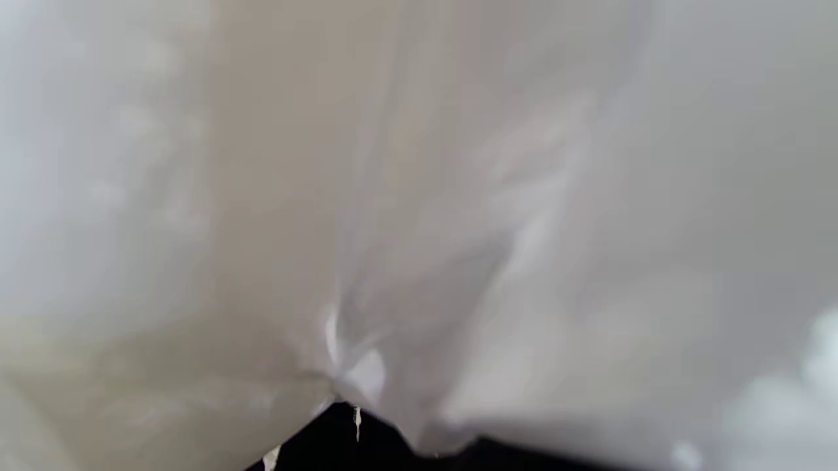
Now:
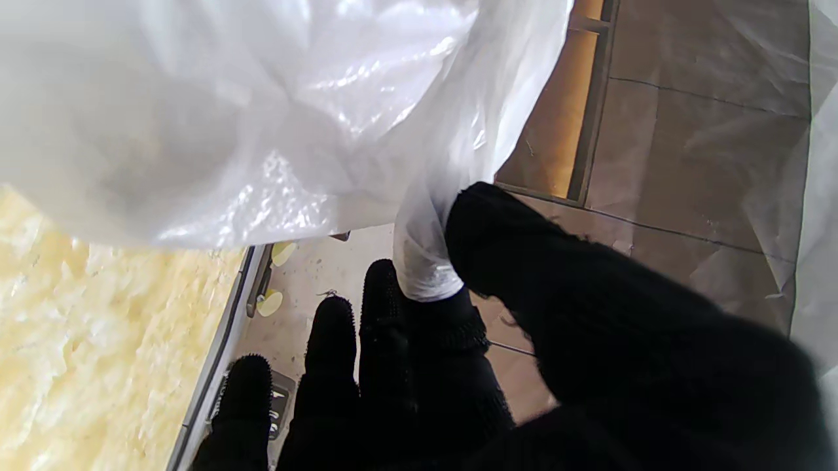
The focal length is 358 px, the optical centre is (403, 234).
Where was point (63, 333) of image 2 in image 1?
out of view
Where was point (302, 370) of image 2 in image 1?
out of view
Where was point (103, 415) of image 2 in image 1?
out of view
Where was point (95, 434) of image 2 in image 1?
out of view
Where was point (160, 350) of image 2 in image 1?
out of view
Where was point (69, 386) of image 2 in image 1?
out of view
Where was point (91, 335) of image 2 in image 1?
out of view
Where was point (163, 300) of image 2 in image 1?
out of view
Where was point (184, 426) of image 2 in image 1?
out of view
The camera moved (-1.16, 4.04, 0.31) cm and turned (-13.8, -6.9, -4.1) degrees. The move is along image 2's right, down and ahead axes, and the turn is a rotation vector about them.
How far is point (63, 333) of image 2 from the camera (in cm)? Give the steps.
Match in image 1: out of view, so can't triangulate
Depth ≈ 22.0 cm
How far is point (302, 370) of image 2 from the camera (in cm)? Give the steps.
Match in image 1: out of view, so can't triangulate
Depth ≈ 55.5 cm
